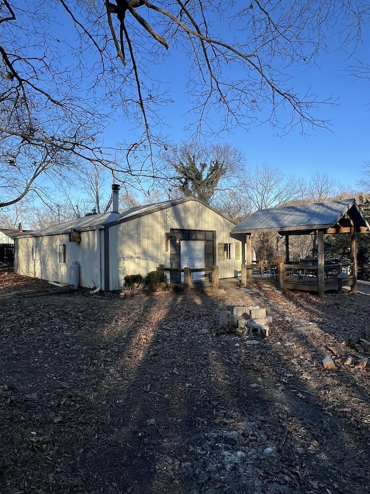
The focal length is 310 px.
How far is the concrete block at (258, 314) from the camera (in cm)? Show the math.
Opposite edges: (250, 314), (266, 312)
Real span ≈ 34.8 cm
Apparent span = sqrt((266 - 250)^2 + (314 - 312)^2) = 16 px
Distance = focal length * real span / apparent span = 310 * 34.8 / 16 = 674.2 cm
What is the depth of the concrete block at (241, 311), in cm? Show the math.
Opposite edges: (232, 312), (249, 312)
Real span ≈ 37.5 cm
Apparent span = 249 - 232 = 17 px
Distance = focal length * real span / apparent span = 310 * 37.5 / 17 = 683.8 cm
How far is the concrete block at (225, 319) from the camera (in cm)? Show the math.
Opposite edges: (225, 310), (224, 327)
Real span ≈ 35.5 cm
Apparent span = sqrt((225 - 224)^2 + (327 - 310)^2) = 17 px
Distance = focal length * real span / apparent span = 310 * 35.5 / 17 = 647.4 cm
